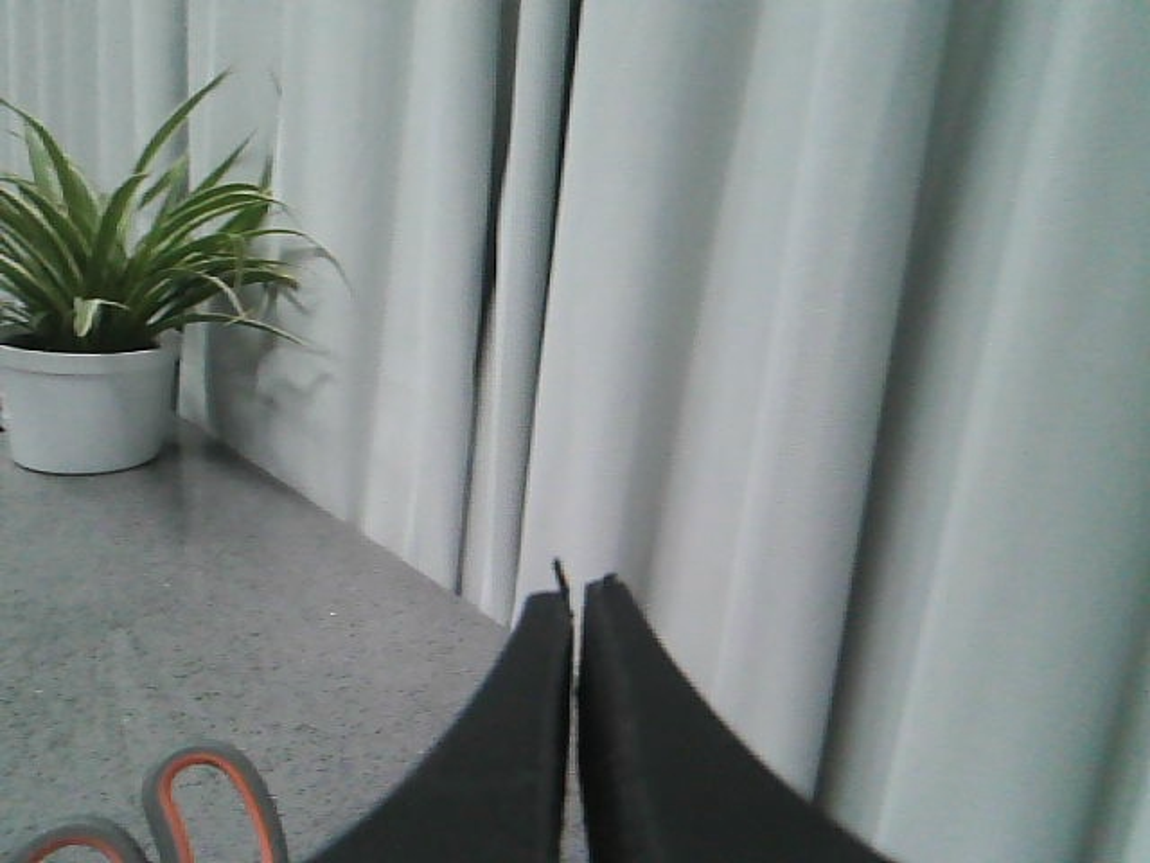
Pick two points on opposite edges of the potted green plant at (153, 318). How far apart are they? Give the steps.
Actual size ≈ 33.0 cm
Endpoints: (153, 135), (153, 455)
Size in the image = 455 - 135 = 320 px
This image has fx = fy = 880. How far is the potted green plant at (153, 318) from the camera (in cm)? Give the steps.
Distance = focal length * actual size / size in the image = 880 * 33.0 / 320 = 90.8 cm
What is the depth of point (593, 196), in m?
0.58
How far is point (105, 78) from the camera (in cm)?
106.5
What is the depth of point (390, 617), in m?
0.69
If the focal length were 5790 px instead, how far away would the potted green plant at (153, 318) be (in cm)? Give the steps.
Distance = focal length * actual size / size in the image = 5790 * 33.0 / 320 = 597.1 cm
